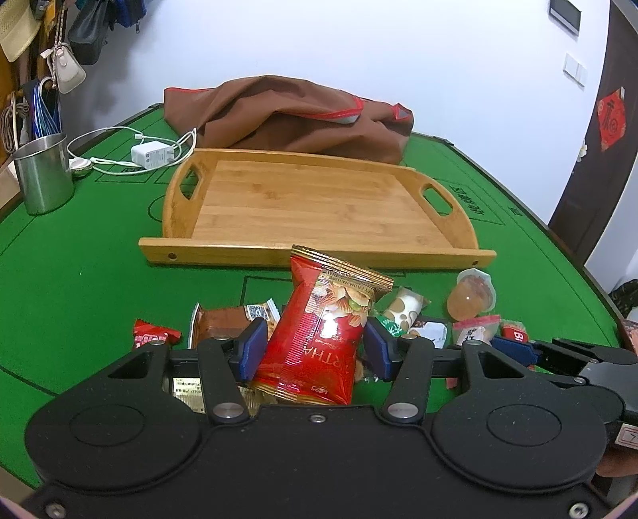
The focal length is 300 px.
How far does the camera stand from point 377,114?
1.869 ft

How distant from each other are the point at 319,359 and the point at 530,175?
1357 millimetres

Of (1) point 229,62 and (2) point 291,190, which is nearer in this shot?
(2) point 291,190

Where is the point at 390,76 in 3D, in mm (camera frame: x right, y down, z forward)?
(230, -556, 812)

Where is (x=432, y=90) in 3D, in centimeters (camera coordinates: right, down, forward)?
(38.3, -53.8, 83.8)

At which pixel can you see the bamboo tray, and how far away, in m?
(319, 206), 0.364 m

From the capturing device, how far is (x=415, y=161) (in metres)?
0.65

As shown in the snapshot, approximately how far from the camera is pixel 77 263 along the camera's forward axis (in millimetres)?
228

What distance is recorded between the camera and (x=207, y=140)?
0.43m

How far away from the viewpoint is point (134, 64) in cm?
69.5

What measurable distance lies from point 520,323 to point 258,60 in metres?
0.92

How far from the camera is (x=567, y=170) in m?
1.01

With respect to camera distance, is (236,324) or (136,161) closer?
(236,324)

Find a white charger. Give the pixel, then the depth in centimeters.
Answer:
(153, 155), 39.8 centimeters

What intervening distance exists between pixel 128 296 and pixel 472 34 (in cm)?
114.1

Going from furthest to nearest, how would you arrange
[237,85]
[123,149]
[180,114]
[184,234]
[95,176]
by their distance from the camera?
[180,114] → [123,149] → [237,85] → [95,176] → [184,234]

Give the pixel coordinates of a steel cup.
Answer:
(44, 179)

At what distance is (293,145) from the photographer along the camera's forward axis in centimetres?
46.4

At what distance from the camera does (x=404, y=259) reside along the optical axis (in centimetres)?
29.0

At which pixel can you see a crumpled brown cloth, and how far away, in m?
[287,115], 0.436 m

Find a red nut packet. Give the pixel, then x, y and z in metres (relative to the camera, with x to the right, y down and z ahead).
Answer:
(319,331), at (0.001, 0.037, 0.136)

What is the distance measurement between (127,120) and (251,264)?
669mm
